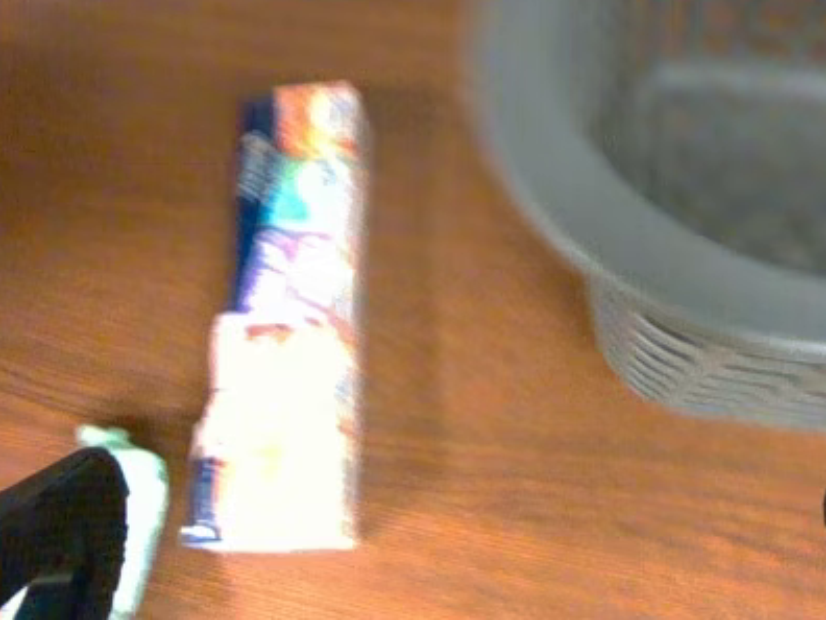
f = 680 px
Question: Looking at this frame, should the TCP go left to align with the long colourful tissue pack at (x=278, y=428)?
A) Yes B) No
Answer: A

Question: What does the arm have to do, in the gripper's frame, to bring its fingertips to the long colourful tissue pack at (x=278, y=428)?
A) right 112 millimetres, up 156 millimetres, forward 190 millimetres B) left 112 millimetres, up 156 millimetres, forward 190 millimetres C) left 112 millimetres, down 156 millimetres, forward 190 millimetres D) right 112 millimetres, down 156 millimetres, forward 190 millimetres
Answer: C

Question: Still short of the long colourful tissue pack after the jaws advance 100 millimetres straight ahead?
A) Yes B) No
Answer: A

